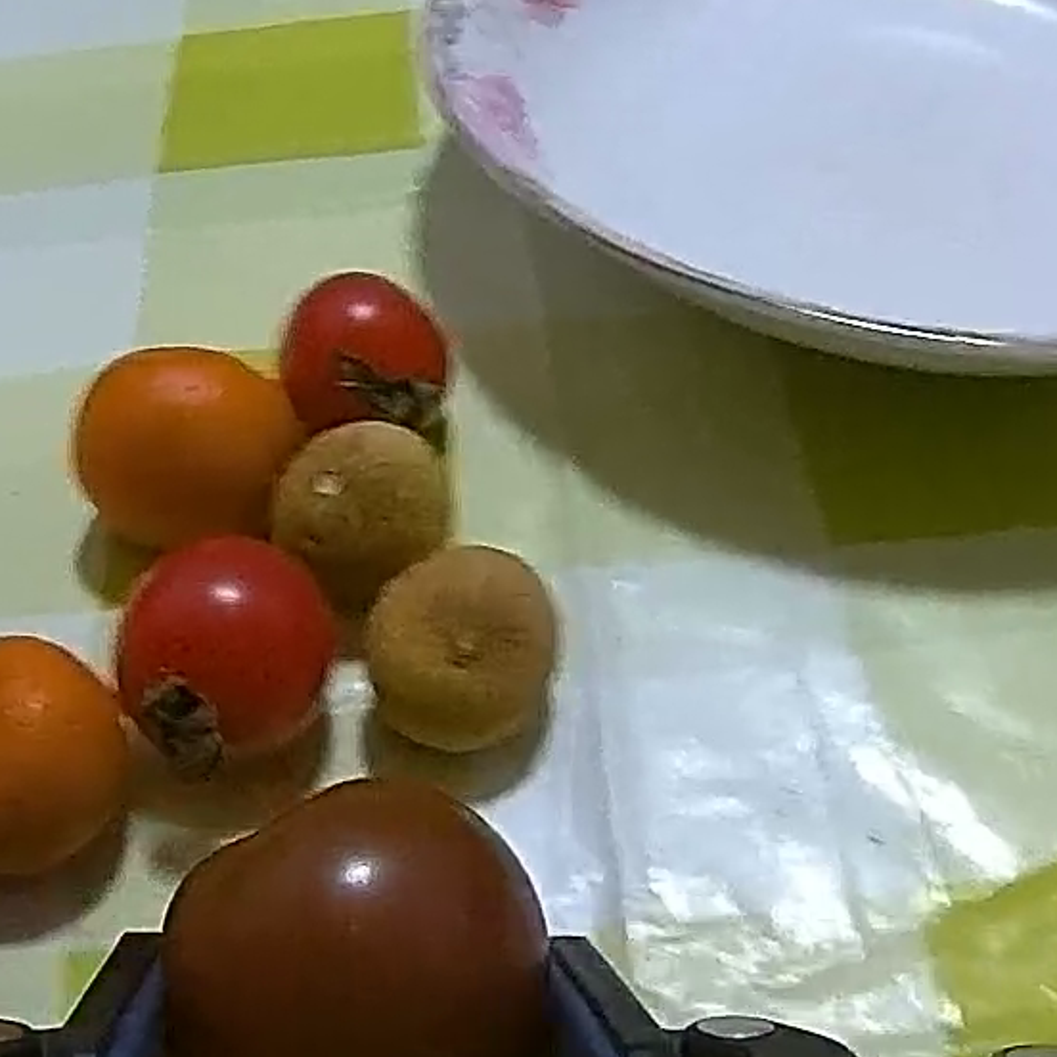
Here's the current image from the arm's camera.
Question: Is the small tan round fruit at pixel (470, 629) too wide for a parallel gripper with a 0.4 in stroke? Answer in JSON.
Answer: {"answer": true}

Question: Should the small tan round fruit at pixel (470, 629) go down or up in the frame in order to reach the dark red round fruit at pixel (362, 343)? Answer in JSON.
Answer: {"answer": "up"}

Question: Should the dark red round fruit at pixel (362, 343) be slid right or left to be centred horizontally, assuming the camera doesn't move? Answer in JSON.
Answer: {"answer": "right"}

